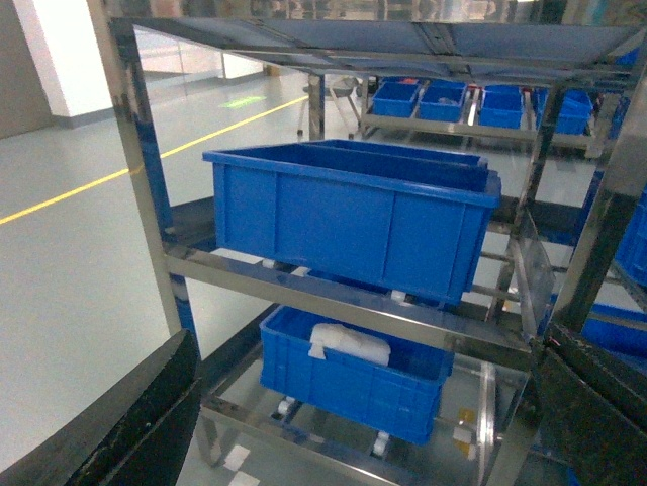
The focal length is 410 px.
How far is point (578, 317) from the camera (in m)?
0.478
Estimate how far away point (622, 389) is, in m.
0.077
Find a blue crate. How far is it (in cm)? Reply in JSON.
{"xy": [394, 399], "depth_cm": 84.7}
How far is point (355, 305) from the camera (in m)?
0.612
